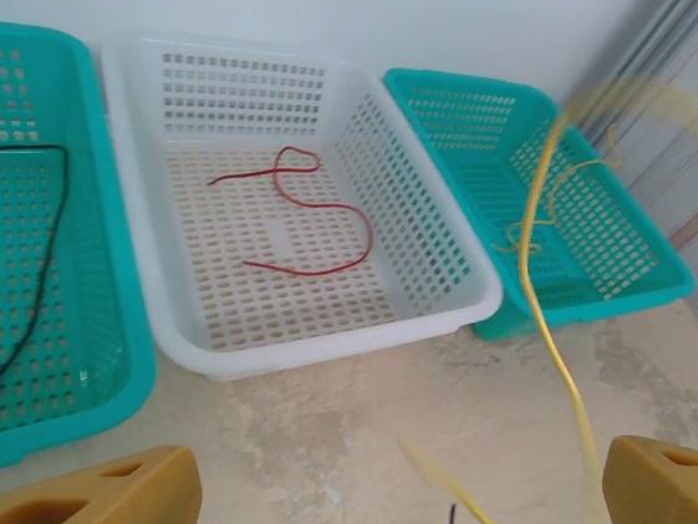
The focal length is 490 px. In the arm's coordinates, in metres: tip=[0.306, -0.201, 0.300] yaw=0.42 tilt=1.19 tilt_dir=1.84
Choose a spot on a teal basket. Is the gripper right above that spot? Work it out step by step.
Teal basket: pixel (81, 375)
Going straight down, the gripper lands: below the image
Error right in the image: about -0.135 m
Error up in the image: about 0.137 m
Image right, in the arm's axes = (cos(yaw), sin(yaw)) = (cos(0.42), sin(0.42)) = (0.913, 0.408)
Image up, in the arm's axes = (-sin(yaw), cos(yaw)) = (-0.408, 0.913)
Move = error right * image right + error up * image up = -0.135 * (0.913, 0.408) + 0.137 * (-0.408, 0.913) = (-0.179, 0.070) m
New position = tip + move = (0.306, -0.201) + (-0.179, 0.070) = (0.127, -0.131) m
Distance to move = sqrt((-0.179)^2 + 0.070^2) = 0.192 m
Lined up (within 0.02 m)? 0.192 >= 0.02, so no
